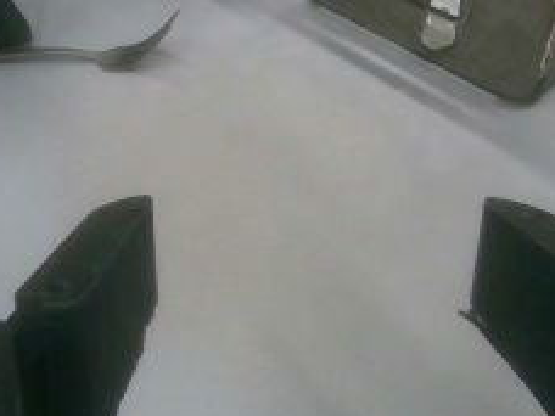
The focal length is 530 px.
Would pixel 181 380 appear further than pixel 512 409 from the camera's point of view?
Yes

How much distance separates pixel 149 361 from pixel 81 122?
147mm

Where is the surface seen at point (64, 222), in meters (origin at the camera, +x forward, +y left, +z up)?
(0.242, 0.098, -0.007)

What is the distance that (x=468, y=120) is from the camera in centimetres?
24.2

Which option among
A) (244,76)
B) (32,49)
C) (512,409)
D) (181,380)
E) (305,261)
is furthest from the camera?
(32,49)

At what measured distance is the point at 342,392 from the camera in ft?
0.586

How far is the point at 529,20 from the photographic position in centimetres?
20.7

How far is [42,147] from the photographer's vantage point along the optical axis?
275mm

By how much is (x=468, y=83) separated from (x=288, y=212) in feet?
0.365

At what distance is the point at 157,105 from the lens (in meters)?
0.282

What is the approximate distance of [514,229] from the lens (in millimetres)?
88

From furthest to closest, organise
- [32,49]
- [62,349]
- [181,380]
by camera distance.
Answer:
[32,49], [181,380], [62,349]

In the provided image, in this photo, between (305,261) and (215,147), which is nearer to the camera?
(305,261)

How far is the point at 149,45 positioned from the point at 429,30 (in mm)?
159

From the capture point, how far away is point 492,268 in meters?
0.095

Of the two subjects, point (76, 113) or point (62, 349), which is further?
point (76, 113)

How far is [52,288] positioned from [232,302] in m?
0.139

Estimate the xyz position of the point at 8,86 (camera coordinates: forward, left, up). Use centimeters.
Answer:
(31.2, 16.2, 7.3)

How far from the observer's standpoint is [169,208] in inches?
9.34

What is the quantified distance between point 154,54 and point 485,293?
0.261 metres

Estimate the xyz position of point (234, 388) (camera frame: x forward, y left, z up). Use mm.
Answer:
(185, 15, -63)

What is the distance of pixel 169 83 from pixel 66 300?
24.1cm

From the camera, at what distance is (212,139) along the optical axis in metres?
0.259
